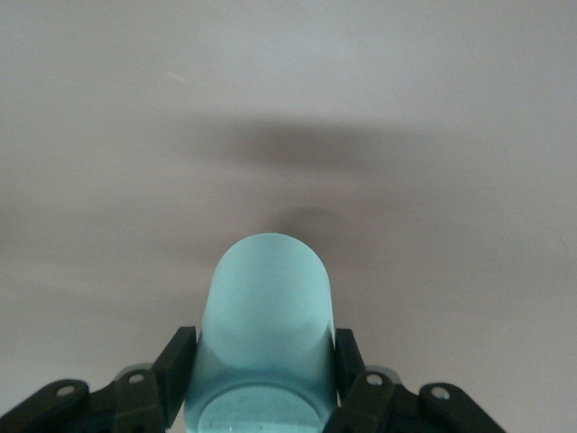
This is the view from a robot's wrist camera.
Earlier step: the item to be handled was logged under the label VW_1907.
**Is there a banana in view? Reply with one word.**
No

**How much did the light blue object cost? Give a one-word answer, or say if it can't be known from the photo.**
Unknown

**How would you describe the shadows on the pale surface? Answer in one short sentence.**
The shadows are soft and blurry.

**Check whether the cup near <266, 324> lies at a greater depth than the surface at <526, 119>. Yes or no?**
no

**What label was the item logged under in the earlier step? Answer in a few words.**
It was VW_1907

